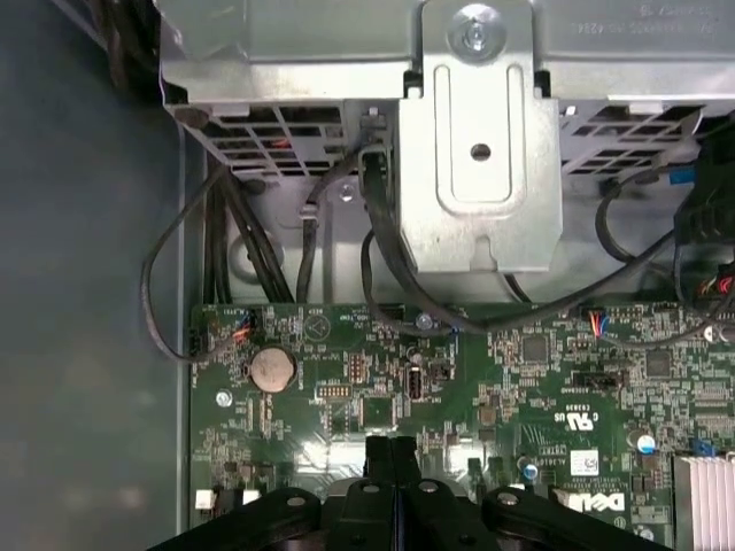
What depth does the camera see the metal drive cage at?
Answer:
approximately 13.5 cm
From the camera, how far is the coin battery?
Answer:
approximately 20.8 cm
How wide is the coin battery where the fingers would close on it?
Answer:
approximately 2.0 cm
how far is it the metal drive cage at (476, 137) to the coin battery at (272, 369)
Answer:
approximately 13.3 cm
